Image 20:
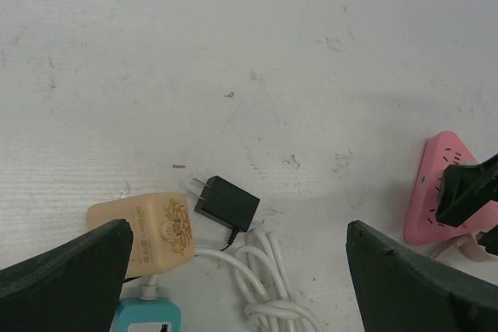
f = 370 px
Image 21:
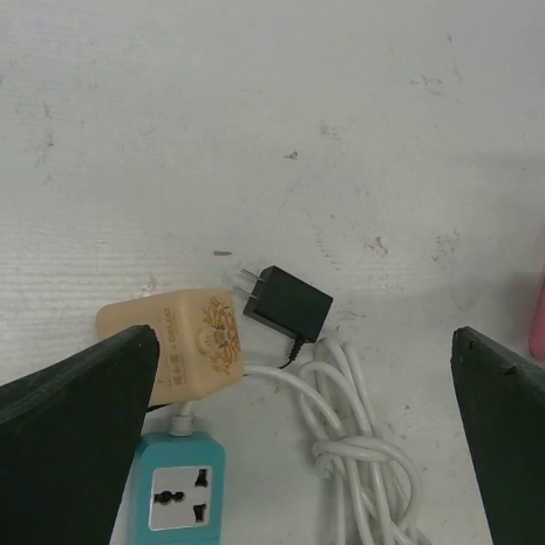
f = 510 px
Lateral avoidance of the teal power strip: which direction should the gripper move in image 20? right
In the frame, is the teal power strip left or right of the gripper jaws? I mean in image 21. left
